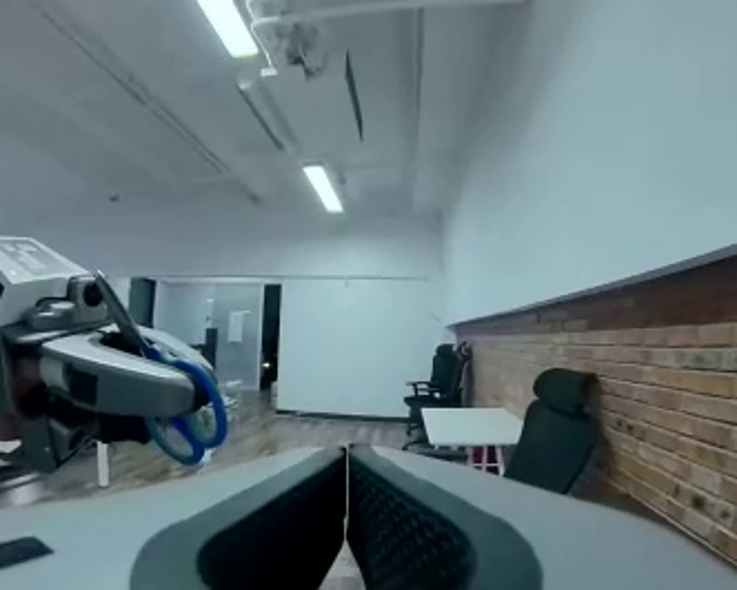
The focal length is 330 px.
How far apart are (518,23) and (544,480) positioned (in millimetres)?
2013

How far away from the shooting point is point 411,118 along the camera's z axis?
2.80 meters

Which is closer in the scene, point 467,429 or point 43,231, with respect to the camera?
point 467,429

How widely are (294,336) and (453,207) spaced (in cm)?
278.6

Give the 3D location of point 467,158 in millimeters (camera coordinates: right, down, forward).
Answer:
(897, -1218, 2837)

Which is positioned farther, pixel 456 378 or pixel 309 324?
pixel 309 324

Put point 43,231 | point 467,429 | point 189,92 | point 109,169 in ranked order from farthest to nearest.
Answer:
1. point 43,231
2. point 109,169
3. point 189,92
4. point 467,429

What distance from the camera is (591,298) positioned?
46.97 inches

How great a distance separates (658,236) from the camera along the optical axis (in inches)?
25.61

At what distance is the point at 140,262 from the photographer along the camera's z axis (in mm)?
4715

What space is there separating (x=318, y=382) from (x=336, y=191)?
2.63m

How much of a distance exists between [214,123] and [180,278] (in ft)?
9.23

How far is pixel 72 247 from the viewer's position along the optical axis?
4.63 metres

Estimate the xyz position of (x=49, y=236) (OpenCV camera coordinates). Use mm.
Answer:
(-5740, -1015, 4576)

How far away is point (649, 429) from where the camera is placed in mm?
807

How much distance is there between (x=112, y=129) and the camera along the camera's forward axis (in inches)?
107.09

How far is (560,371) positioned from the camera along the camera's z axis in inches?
50.55

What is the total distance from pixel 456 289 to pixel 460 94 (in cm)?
198.0

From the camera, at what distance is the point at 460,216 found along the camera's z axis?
3.28 metres

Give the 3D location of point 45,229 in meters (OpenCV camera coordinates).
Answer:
(-5.883, -1.147, 4.569)

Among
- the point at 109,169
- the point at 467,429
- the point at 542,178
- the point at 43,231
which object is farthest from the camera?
the point at 43,231

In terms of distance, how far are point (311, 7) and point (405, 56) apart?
102.2cm

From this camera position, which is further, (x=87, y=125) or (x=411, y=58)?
(x=87, y=125)
